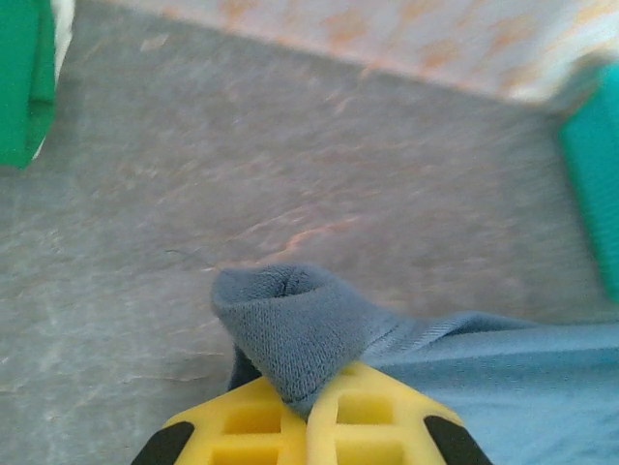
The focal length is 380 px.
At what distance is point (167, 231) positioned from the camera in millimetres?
379

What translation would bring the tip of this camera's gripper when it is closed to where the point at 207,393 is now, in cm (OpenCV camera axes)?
(-8.9, 11.0, 24.8)

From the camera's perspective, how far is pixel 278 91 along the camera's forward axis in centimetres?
47.5

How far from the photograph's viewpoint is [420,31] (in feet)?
1.632

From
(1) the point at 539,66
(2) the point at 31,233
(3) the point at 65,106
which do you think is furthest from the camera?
(1) the point at 539,66

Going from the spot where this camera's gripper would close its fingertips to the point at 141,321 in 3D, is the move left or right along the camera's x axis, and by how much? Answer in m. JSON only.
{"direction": "left", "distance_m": 0.150}

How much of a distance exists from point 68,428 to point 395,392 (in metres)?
0.337

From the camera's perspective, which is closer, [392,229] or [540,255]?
[392,229]

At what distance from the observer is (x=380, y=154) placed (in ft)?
1.606

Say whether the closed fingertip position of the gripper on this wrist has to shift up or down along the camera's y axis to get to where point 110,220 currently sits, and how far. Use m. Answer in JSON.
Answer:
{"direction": "up", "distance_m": 0.047}

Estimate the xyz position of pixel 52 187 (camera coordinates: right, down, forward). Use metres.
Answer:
(-0.241, -0.044, 0.360)

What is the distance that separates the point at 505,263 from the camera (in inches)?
19.35

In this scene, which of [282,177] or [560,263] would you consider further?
[560,263]

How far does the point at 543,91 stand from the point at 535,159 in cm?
11.9

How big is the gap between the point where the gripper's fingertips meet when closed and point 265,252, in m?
0.311

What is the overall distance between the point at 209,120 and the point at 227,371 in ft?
0.890

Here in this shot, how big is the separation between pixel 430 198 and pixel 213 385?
0.340 meters

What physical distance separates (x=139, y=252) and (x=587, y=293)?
57.2 cm

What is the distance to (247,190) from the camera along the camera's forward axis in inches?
16.46

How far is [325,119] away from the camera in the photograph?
0.482 metres

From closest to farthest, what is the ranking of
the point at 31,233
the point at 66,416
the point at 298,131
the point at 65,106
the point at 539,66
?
the point at 66,416, the point at 31,233, the point at 65,106, the point at 298,131, the point at 539,66

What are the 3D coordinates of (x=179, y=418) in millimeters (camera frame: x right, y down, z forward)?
(-22, 32, 65)

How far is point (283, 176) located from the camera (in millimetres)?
437

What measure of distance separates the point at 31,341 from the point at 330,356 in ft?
1.120

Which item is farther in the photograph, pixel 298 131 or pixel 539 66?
pixel 539 66

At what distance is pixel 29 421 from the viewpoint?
298 millimetres

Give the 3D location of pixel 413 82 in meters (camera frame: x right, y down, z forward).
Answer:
(0.158, -0.219, 0.552)
